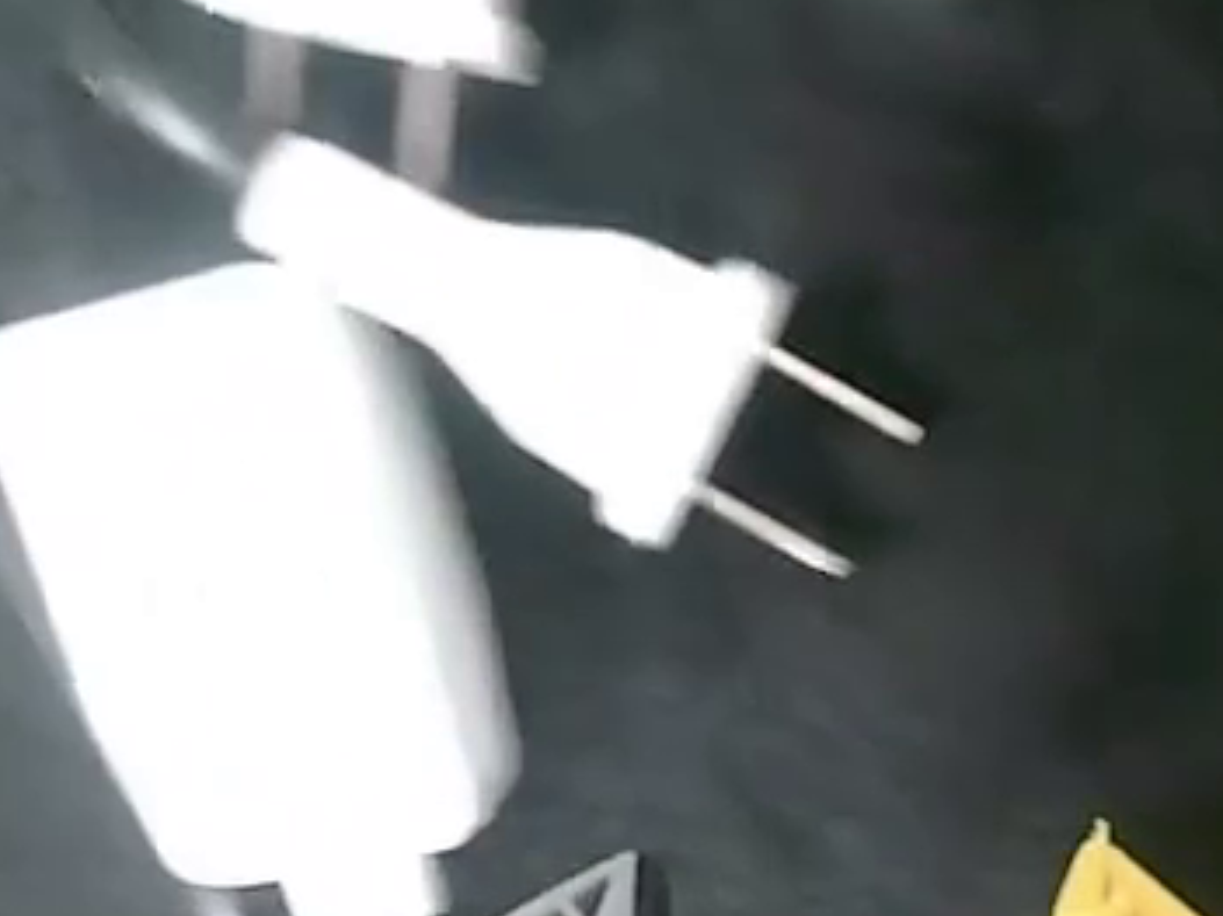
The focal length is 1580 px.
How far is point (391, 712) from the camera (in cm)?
13.5
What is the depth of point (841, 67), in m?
0.135
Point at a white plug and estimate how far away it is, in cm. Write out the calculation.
Position in the image: (611, 353)
Opposite edges: (503, 430), (650, 244)
Size in pixels = sqrt((650 - 503)^2 + (430 - 244)^2) = 237 px
Actual size ≈ 2.0 cm
Depth = focal length * actual size / size in pixels = 1580 * 2.0 / 237 = 13.3 cm
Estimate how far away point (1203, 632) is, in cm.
14.0
